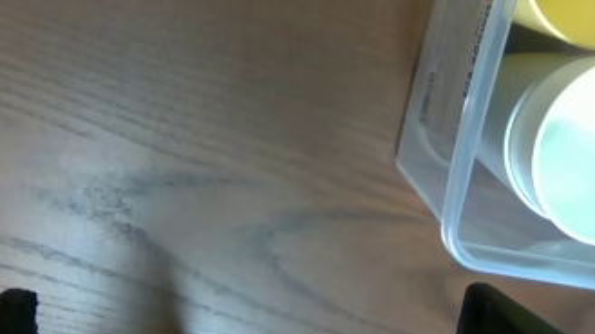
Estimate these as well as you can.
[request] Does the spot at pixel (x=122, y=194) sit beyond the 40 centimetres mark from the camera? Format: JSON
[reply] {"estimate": false}
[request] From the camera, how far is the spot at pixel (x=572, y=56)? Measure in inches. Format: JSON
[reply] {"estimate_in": 10.0}
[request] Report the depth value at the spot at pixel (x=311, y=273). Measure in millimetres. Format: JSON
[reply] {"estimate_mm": 361}
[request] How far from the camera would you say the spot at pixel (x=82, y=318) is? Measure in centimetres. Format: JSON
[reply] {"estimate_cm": 34.5}
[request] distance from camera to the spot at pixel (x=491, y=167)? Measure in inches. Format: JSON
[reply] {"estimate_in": 11.0}
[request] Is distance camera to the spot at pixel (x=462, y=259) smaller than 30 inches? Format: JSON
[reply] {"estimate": true}
